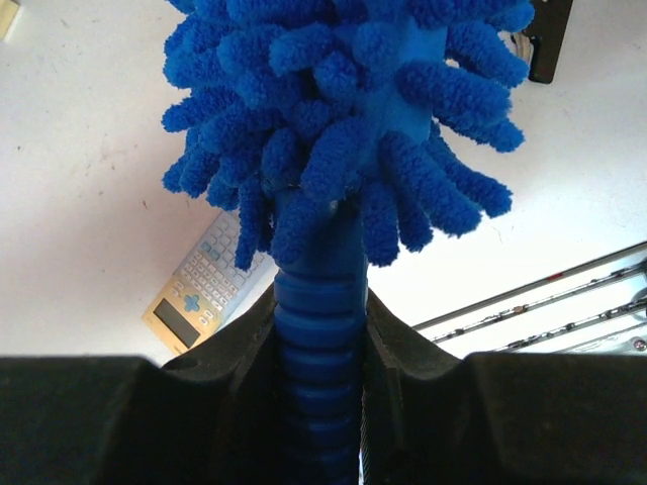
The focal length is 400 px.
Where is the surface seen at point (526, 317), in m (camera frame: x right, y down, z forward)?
(0.189, 0.071, 0.369)

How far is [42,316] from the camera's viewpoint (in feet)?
1.629

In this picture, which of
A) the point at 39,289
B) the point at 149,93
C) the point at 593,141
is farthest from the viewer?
the point at 39,289

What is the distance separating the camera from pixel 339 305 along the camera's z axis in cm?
10.6

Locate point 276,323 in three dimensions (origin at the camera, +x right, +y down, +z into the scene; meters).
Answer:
(-0.013, 0.022, 0.106)

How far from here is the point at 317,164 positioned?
83 mm

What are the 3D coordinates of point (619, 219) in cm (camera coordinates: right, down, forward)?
(26.4, -2.0, 35.1)

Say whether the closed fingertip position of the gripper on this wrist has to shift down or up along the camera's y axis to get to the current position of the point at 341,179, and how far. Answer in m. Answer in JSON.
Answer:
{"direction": "up", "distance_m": 0.031}

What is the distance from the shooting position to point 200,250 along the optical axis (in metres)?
0.427

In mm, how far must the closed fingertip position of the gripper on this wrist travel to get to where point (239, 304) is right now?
298

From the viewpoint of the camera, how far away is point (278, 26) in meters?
0.086

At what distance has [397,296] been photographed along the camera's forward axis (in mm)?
396

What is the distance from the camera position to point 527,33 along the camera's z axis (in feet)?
1.161

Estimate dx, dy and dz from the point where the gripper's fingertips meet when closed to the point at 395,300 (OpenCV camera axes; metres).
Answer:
(0.073, 0.040, 0.247)

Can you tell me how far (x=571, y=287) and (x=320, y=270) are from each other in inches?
13.52

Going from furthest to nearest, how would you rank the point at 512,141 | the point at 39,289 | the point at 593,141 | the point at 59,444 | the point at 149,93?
the point at 39,289
the point at 149,93
the point at 593,141
the point at 512,141
the point at 59,444

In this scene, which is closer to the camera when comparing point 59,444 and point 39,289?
point 59,444

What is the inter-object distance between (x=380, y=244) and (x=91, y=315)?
499mm

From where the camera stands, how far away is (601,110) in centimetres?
35.5

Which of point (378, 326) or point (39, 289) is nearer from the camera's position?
point (378, 326)

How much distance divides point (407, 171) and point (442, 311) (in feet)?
1.071

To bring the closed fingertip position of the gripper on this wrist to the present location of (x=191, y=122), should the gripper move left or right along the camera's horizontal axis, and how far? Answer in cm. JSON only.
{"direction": "left", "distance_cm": 3.1}

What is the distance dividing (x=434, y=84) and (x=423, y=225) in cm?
3.1

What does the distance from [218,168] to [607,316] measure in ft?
1.275

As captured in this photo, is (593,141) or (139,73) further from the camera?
(139,73)

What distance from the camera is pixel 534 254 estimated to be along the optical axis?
36.7 cm

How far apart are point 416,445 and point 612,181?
0.390 meters
